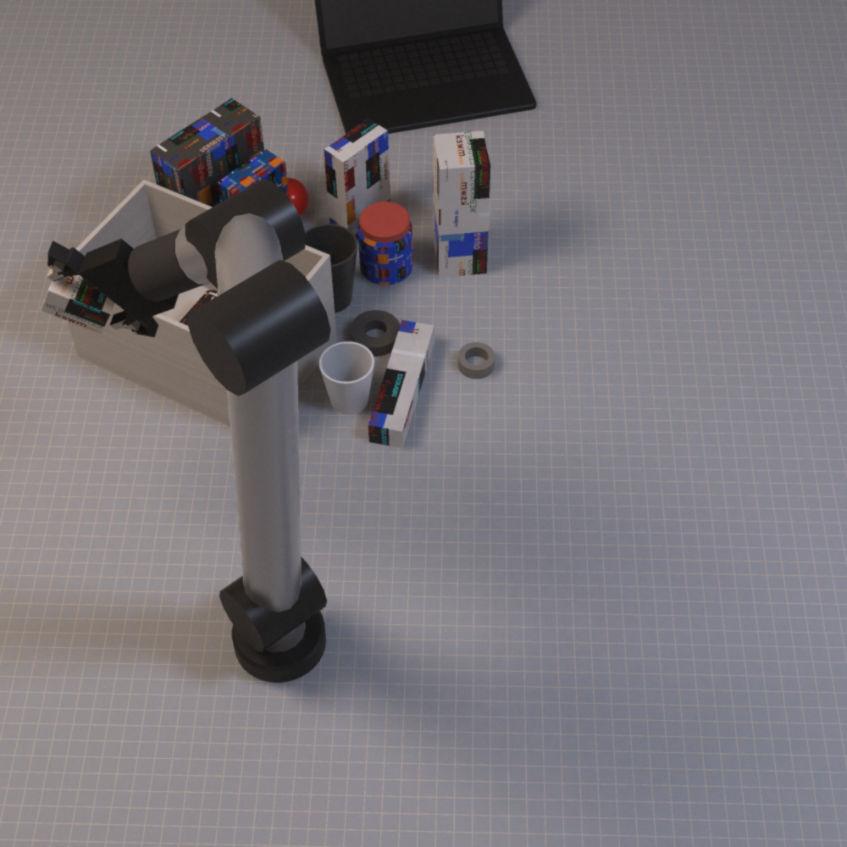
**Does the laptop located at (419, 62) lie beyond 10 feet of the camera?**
no

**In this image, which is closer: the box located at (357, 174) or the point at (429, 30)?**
the box located at (357, 174)

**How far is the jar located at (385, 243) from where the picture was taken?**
6.9 feet

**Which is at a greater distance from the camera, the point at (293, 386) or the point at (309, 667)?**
the point at (309, 667)

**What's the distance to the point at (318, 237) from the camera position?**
6.9 feet

